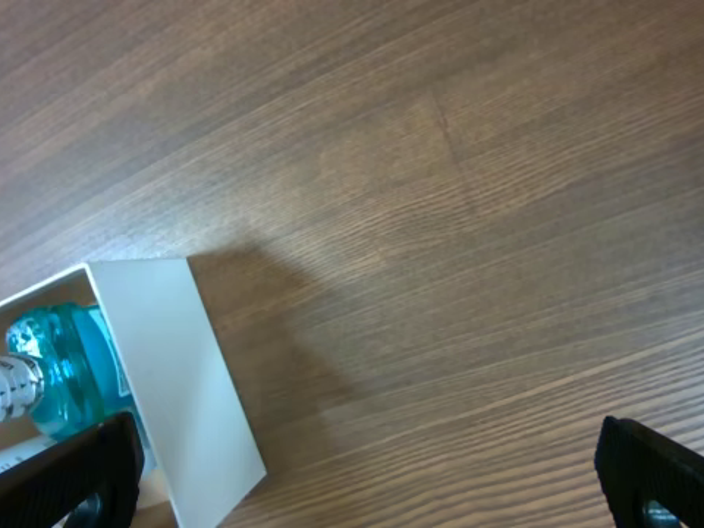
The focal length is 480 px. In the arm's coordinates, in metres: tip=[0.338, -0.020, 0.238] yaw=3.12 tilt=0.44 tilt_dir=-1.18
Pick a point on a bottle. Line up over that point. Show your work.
Bottle: pixel (43, 365)
Going straight down, the gripper lands at: (448, 302)
Error right in the image ≈ -0.207 m
Error up in the image ≈ -0.026 m
Image right, in the arm's axes = (cos(yaw), sin(yaw)) = (cos(3.12), sin(3.12)) = (-1.000, 0.022)
Image up, in the arm's axes = (-sin(yaw), cos(yaw)) = (-0.022, -1.000)
Move = error right × image right + error up × image up = -0.207 × (-1.000, 0.022) + (-0.026) × (-0.022, -1.000) = (0.208, 0.021) m
New position = tip + move = (0.338, -0.020) + (0.208, 0.021) = (0.546, 0.001) m
Distance to move = √(0.208² + 0.021²) = 0.209 m
Lined up to begin with (within 0.02 m)? 0.209 ≥ 0.02, so no
